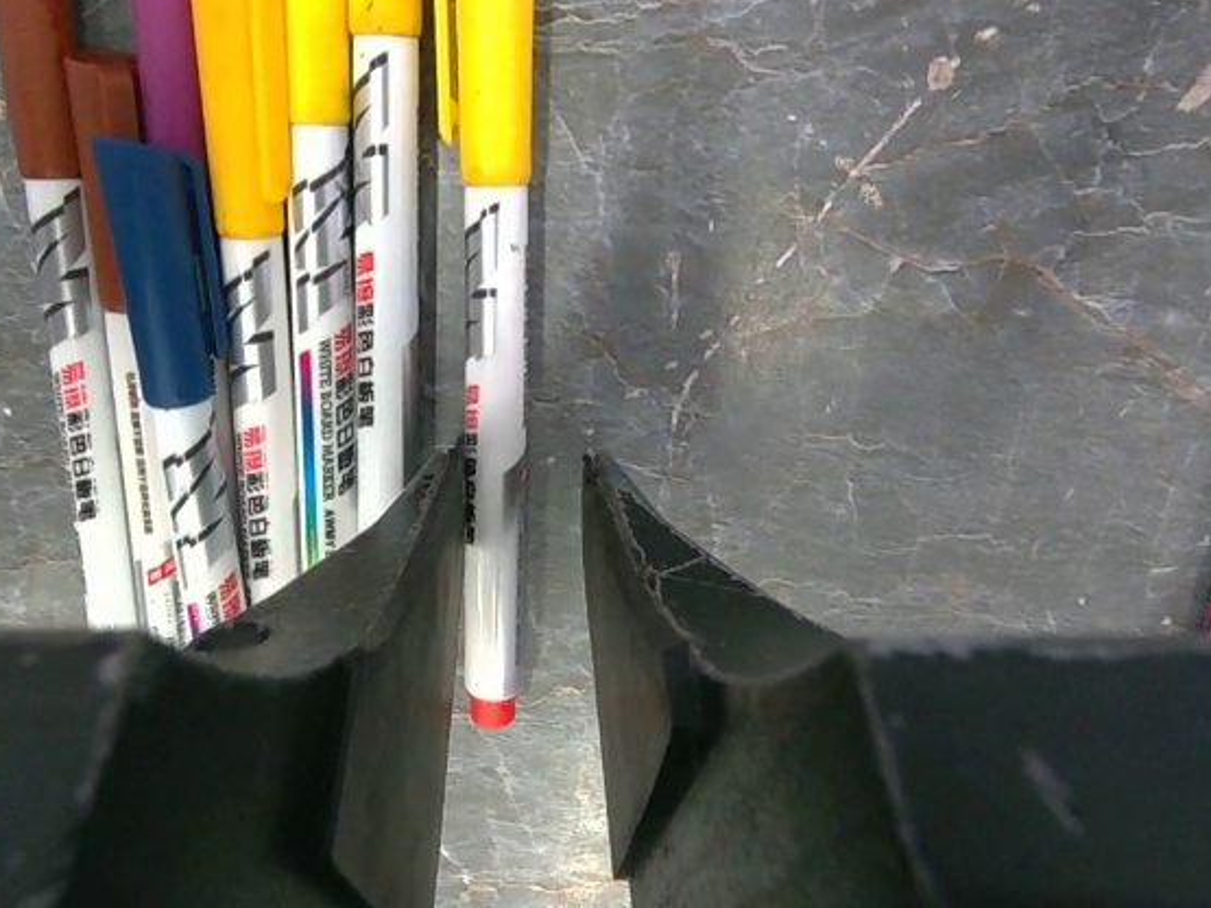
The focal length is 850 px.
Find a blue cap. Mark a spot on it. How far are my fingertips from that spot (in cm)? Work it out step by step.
Where the fingertips would meet: pixel (521, 483), depth: about 14.9 cm
Blue cap: pixel (151, 186), depth: about 12.4 cm
Ahead = object depth - fingertip depth = 12.4 - 14.9 = -2.5 cm
Right of the fingertips: about -5.4 cm
Down from the fingertips: about -4.6 cm
Straight-line distance = sqrt(ahead^2 + right^2 + down^2) = sqrt((-2.5)^2 + (-5.4)^2 + (-4.6)^2) = 7.5 cm
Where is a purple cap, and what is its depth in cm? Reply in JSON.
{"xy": [162, 7], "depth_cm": 12.5}
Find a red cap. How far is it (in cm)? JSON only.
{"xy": [492, 712], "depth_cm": 16.1}
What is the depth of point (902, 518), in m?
0.148
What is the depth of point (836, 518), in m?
0.149
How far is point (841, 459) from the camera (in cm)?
14.6
